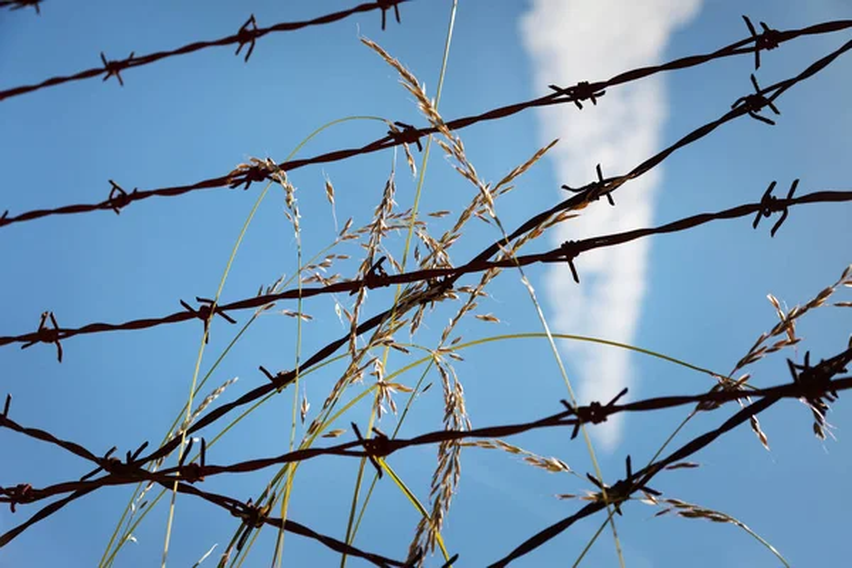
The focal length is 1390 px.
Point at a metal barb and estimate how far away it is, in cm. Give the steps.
Pixel: (580, 93)
Opposite edges: (547, 85), (604, 94)
Apparent size = sqrt((604 - 547)^2 + (94 - 85)^2) = 58 px
Physical size ≈ 3.0 cm
Depth = focal length * physical size / apparent size = 1390 * 3.0 / 58 = 71.9 cm
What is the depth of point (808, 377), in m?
0.586
